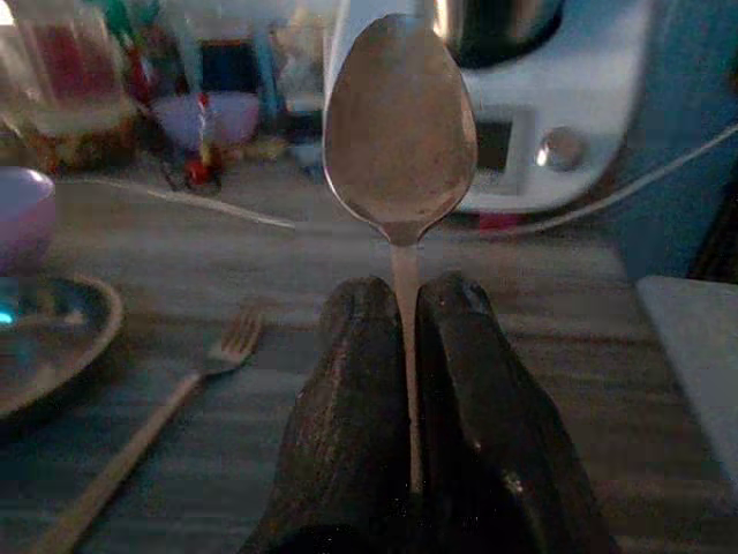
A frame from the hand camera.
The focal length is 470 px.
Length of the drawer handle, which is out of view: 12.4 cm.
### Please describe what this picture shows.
A dark two-fingered gripper holds a metal spoon upright above a wood-grain surface, with a fork, a round dish and a white appliance also in view.

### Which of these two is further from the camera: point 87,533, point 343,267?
point 343,267

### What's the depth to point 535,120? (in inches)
around 15.3 inches

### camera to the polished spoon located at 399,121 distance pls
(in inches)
around 4.8 inches

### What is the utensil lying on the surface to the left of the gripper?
A fork

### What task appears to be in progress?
Handling a spoon with a gripper

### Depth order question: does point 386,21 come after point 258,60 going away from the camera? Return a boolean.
false

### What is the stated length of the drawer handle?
The stated length of the drawer handle is 12.4 cm.

